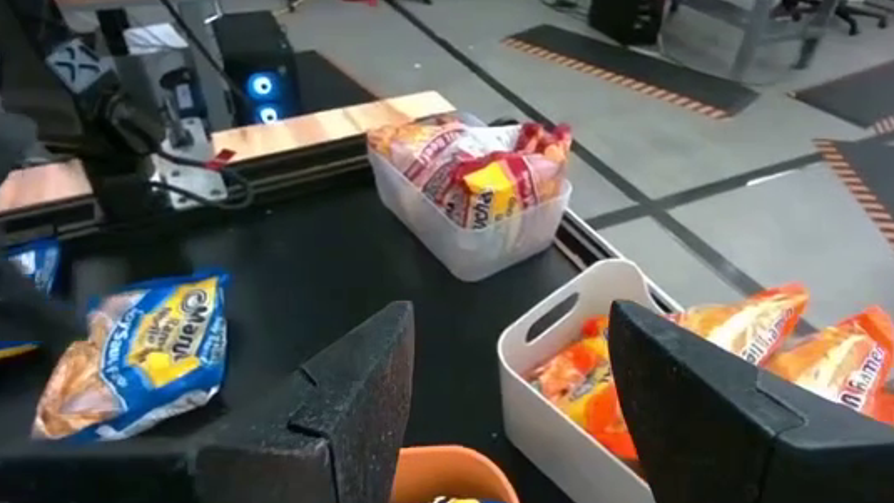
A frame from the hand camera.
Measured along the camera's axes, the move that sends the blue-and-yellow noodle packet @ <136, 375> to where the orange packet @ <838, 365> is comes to 392 mm to the right, 25 mm up and 80 mm back.
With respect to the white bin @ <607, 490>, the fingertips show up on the left side of the frame.
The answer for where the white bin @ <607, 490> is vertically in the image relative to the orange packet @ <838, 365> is down.
